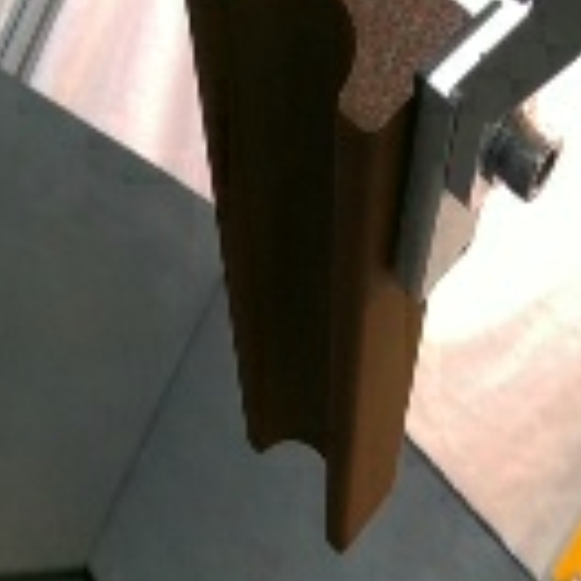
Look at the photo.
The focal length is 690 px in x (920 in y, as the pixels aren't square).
the spot at (407, 165) observed depth:
12 centimetres
the spot at (138, 424) observed depth:
45 centimetres
far object the spot at (490, 173) vs the spot at (301, 424):
the spot at (301, 424)
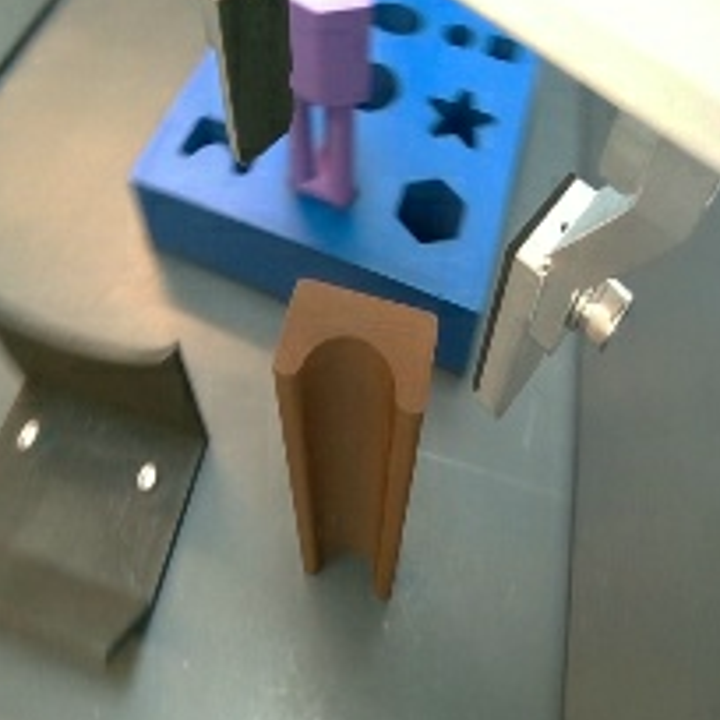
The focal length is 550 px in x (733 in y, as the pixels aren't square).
the spot at (315, 679) observed depth:
27 centimetres
the spot at (358, 668) observed depth:
27 centimetres
far object the spot at (227, 248) vs the spot at (365, 421):
the spot at (227, 248)
